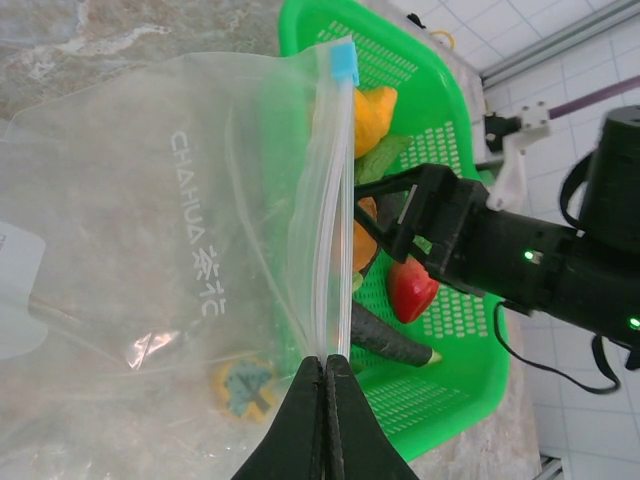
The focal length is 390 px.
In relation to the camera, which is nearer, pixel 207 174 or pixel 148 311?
pixel 148 311

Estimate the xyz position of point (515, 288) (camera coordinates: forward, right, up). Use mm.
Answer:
(234, 118, -28)

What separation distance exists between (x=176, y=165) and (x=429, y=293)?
0.278m

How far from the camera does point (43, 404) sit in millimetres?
226

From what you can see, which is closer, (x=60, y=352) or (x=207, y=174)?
(x=60, y=352)

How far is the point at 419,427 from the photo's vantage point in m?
0.311

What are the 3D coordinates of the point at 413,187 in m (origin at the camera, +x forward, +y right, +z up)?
(0.251, 0.061, 0.035)

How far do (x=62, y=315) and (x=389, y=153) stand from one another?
341 mm

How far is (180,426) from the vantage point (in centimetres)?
27.4

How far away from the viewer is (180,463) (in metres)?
0.269

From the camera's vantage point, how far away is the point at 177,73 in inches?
12.78

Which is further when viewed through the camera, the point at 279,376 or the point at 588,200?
the point at 279,376

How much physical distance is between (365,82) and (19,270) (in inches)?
14.01

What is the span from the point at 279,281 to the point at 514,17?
0.643 metres

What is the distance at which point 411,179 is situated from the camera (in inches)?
10.15

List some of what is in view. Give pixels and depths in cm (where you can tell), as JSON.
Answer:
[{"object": "bag", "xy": [180, 250], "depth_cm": 29.8}, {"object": "zipper", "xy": [330, 200]}]

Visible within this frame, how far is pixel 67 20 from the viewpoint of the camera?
0.901 feet

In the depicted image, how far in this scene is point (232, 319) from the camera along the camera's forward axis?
316mm
